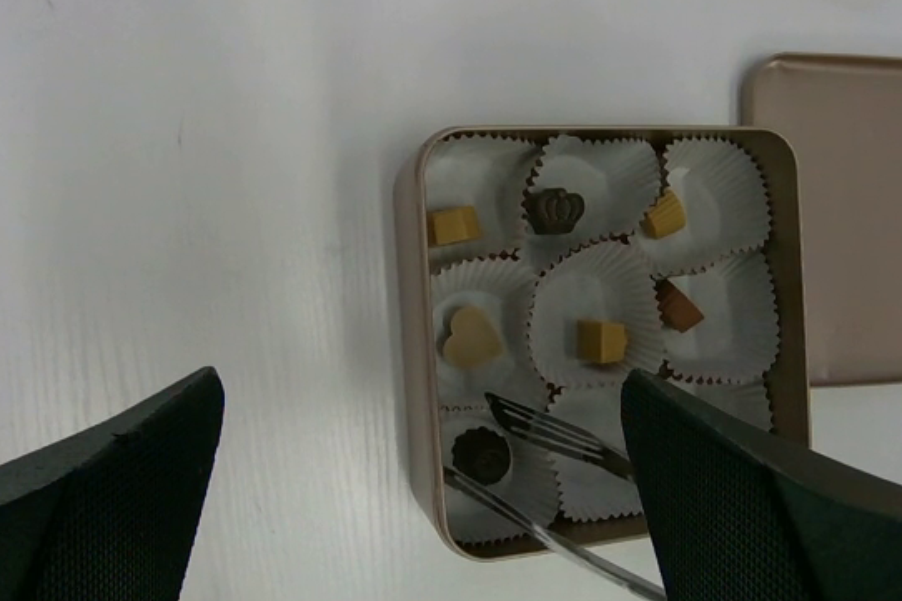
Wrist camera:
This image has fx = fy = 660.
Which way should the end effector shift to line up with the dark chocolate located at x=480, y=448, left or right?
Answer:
right
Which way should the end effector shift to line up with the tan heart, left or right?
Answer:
right
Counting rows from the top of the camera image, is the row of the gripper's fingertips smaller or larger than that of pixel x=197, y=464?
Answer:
smaller
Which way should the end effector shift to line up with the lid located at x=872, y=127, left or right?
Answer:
right
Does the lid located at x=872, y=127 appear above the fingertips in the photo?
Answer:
yep
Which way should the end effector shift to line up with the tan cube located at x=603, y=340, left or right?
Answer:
right
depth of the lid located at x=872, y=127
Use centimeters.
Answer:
37.9 cm
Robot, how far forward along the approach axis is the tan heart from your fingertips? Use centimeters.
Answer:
10.6 cm
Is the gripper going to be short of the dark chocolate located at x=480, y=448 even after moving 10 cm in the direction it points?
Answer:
nope
